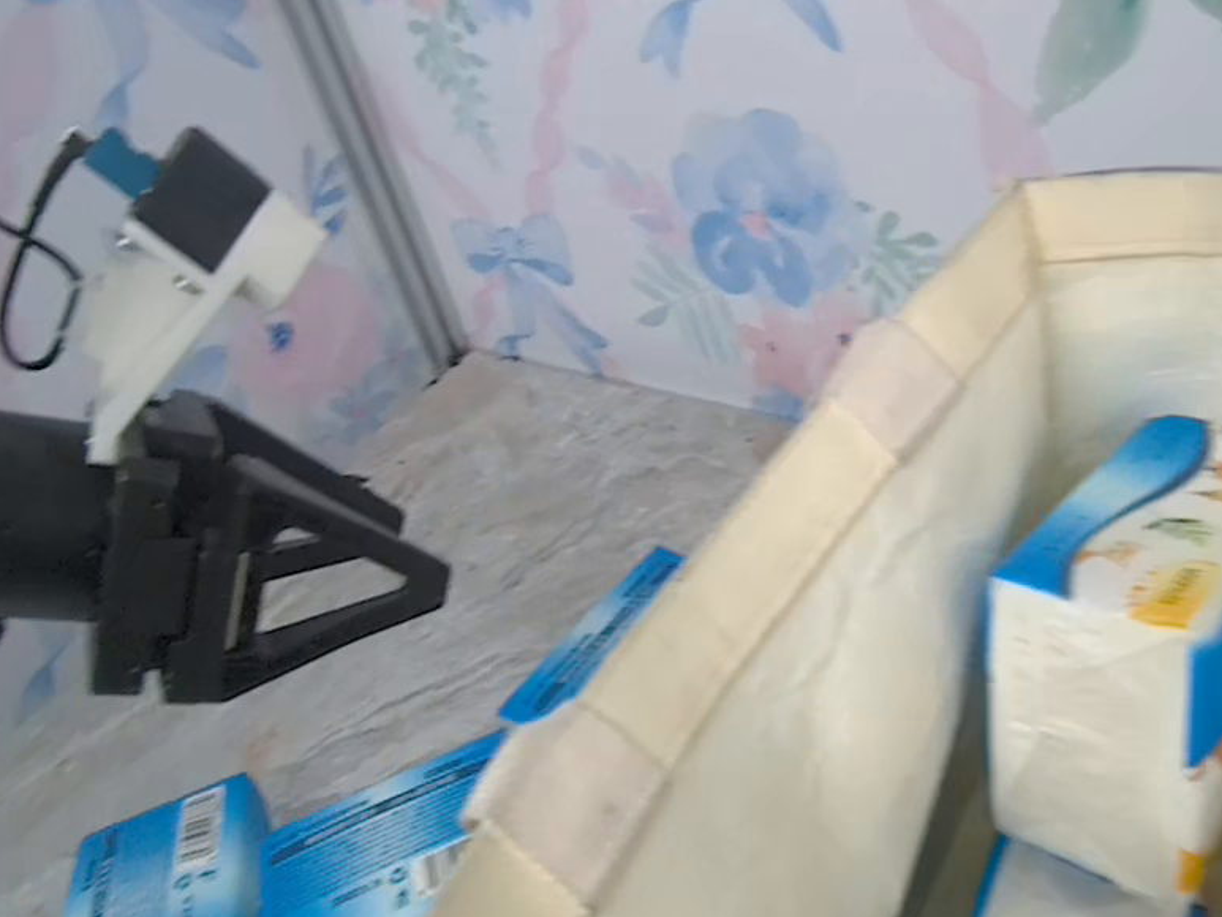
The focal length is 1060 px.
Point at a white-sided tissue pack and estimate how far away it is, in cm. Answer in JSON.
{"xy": [1156, 588], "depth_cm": 30.3}
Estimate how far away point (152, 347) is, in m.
0.303
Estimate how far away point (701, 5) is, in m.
0.683
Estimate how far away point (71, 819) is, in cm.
65.9
